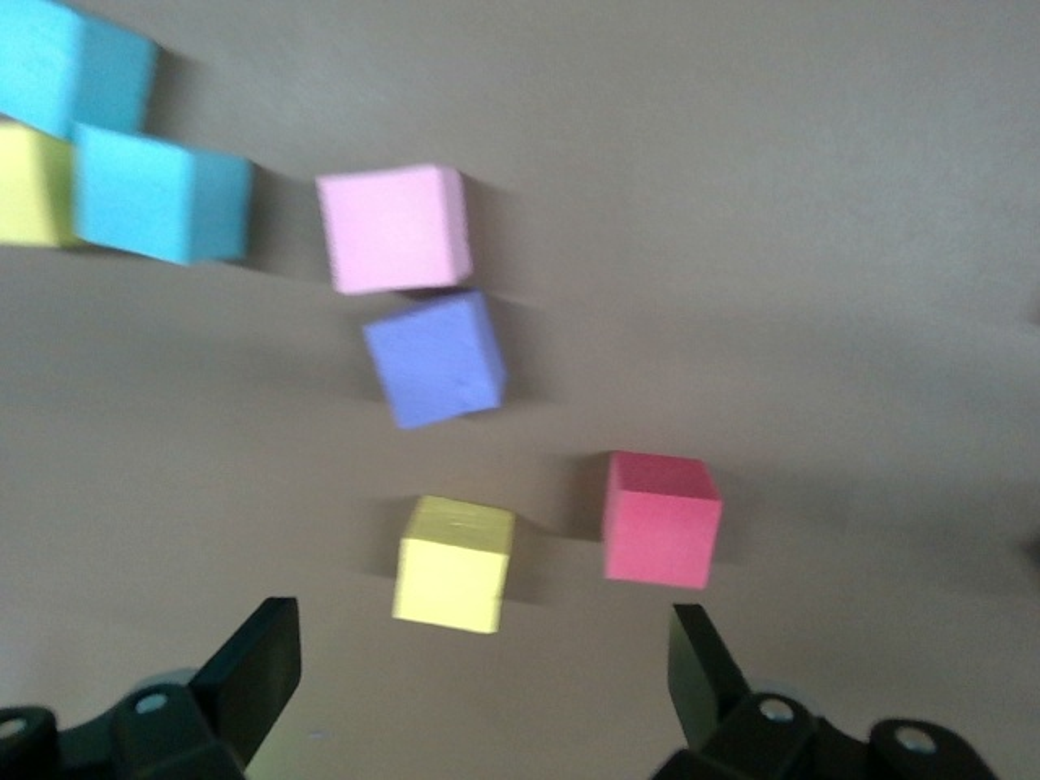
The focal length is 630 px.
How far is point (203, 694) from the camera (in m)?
0.11
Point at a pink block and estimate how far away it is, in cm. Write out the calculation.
Location: (395, 223)
Edge pixels: (388, 171), (400, 289)
Size in the image = √((400 − 388)² + (289 − 171)²) = 119 px
Actual size ≈ 6.0 cm
Depth = focal length × actual size / size in the image = 630 × 6.0 / 119 = 31.8 cm
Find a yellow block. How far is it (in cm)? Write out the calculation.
Location: (457, 543)
Edge pixels: (443, 624), (462, 503)
Size in the image = √((462 − 443)² + (624 − 503)²) = 122 px
Actual size ≈ 7.9 cm
Depth = focal length × actual size / size in the image = 630 × 7.9 / 122 = 40.8 cm
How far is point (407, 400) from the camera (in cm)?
35.2
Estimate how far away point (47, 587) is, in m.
0.48
